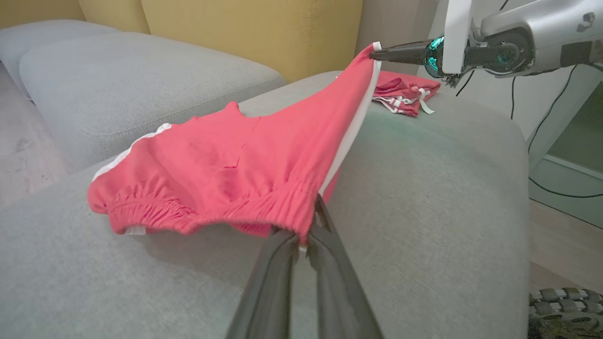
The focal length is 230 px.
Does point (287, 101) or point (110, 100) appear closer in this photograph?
point (287, 101)

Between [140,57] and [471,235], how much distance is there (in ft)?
2.970

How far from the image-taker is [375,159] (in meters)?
0.291

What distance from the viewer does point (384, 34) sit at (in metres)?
0.801

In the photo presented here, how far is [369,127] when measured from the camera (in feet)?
1.152

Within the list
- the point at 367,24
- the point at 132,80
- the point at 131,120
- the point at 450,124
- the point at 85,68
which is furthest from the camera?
the point at 367,24

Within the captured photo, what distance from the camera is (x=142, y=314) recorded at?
0.494 ft

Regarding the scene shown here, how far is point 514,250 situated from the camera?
0.738ft

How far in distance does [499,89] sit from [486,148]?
0.683 meters

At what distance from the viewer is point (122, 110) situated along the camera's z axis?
0.455 m

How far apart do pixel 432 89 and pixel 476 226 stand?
1.192ft

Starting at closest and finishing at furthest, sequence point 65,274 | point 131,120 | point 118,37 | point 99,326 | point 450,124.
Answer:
point 99,326, point 65,274, point 450,124, point 131,120, point 118,37

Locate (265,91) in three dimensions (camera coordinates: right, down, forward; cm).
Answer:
(-9.9, -24.9, 64.9)

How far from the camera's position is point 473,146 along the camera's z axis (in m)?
0.351

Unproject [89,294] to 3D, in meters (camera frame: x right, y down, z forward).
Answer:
(-0.152, 0.083, 0.158)

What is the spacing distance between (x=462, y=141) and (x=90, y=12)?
2490mm

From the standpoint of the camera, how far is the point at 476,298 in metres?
0.182

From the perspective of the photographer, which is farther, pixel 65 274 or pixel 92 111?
pixel 92 111

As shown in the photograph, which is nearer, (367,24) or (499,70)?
(499,70)

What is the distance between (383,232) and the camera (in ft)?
0.697

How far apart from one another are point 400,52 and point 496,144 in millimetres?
233

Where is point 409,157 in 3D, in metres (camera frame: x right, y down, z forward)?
(0.144, -0.030, 0.305)

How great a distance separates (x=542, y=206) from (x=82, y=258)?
1201 mm
